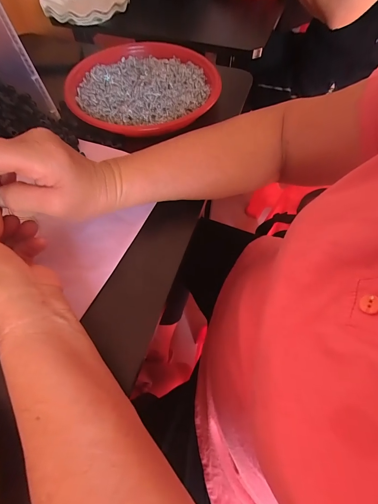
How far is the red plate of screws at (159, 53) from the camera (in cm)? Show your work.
Opposite edges: (63, 89), (221, 89)
Actual span ~ 25.2 cm
Span in pixels = 221 - 63 = 158 px
Focal length ~ 280 px
Distance from the camera = focal length * actual span / span in pixels = 280 * 25.2 / 158 = 44.7 cm
